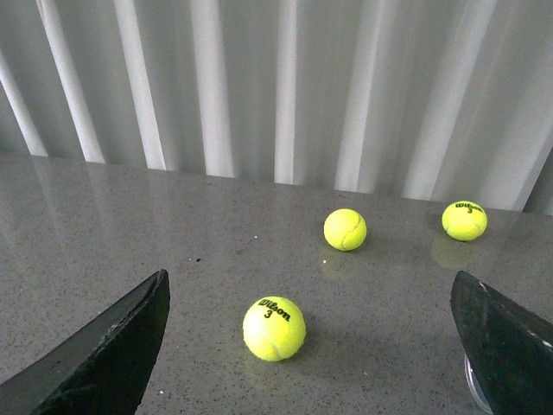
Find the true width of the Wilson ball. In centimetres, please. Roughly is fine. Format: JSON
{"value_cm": 7}
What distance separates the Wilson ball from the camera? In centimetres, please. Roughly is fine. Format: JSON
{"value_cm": 35}
